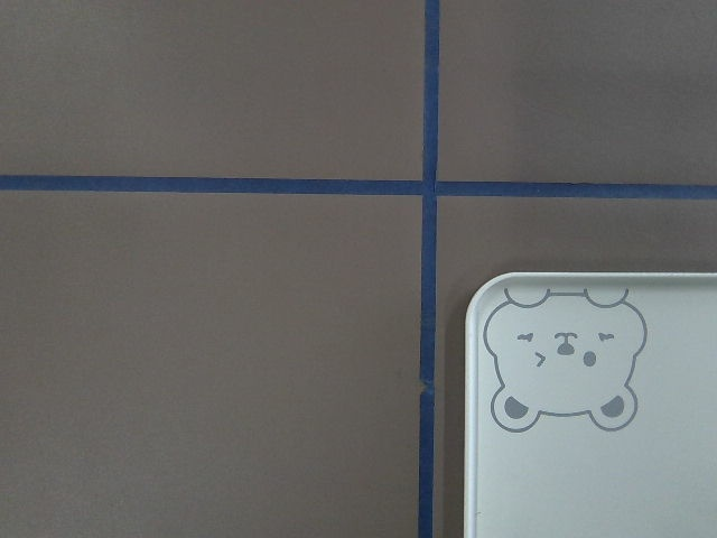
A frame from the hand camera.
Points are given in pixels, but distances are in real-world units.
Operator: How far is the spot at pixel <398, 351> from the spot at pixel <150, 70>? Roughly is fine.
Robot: Around 25 cm
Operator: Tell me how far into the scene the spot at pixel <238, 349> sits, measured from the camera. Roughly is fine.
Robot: Around 36 cm
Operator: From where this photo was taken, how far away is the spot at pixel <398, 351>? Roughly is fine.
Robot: Around 36 cm
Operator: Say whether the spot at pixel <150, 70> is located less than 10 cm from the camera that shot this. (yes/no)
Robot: No
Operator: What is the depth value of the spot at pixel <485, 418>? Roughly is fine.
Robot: Around 36 cm
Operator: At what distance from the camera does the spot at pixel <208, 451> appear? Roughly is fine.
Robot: Around 36 cm
